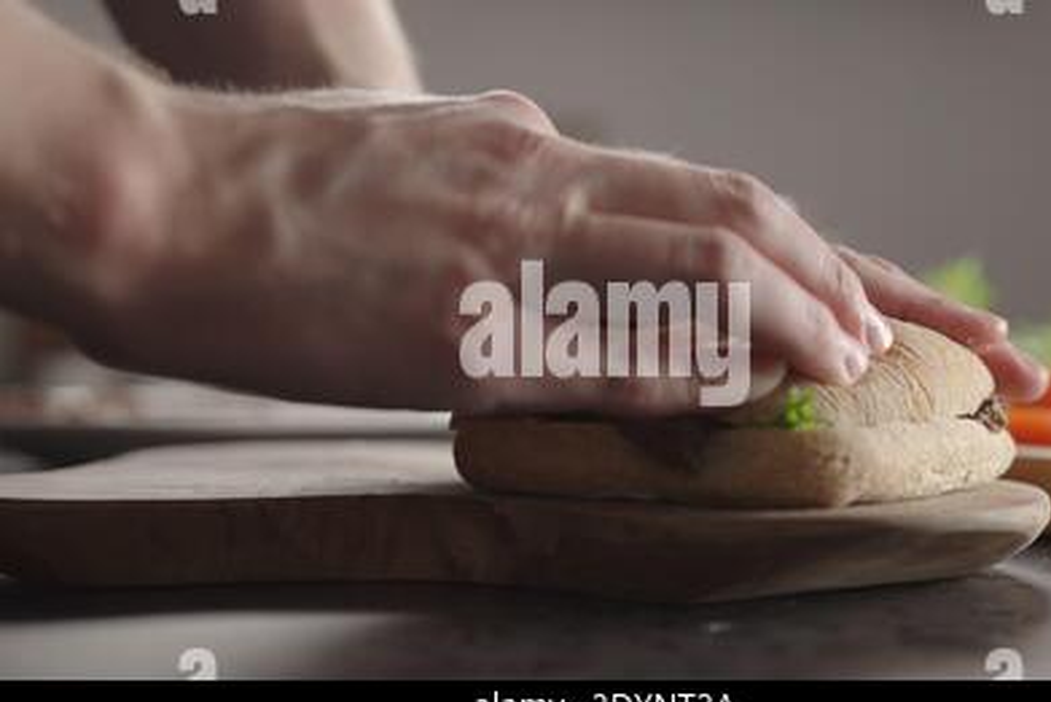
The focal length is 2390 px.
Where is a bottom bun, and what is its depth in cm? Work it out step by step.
Position in the image: (735, 461)
Opposite edges: (455, 455), (1009, 461)
Span in the image = sqrt((1009 - 455)^2 + (461 - 455)^2) = 554 px
Real span ≈ 13.4 cm
Distance = focal length * real span / span in the image = 2390 * 13.4 / 554 = 57.8 cm
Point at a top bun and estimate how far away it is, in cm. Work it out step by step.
Position in the image: (891, 385)
Opposite edges: (719, 418), (985, 367)
Span in the image = sqrt((985 - 719)^2 + (418 - 367)^2) = 271 px
Real span ≈ 6.9 cm
Distance = focal length * real span / span in the image = 2390 * 6.9 / 271 = 60.9 cm
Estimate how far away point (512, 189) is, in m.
0.540
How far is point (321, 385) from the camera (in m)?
0.520
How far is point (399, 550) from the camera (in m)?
0.587
